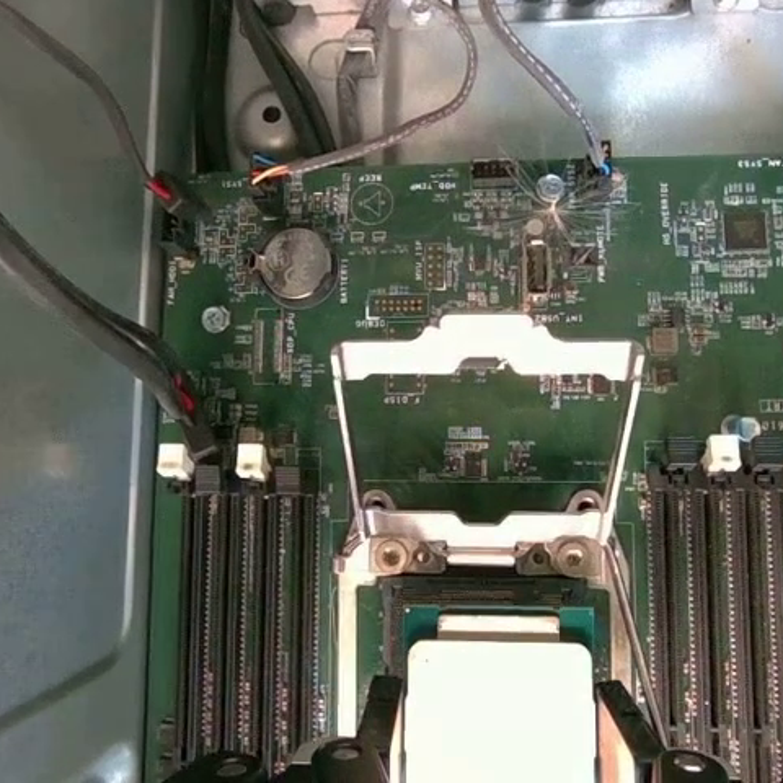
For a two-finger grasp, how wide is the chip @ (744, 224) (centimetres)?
1.2 centimetres

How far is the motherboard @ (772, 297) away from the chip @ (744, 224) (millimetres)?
22 millimetres

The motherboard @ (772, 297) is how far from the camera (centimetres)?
17.4 centimetres

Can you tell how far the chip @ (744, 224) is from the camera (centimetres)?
17.6 centimetres

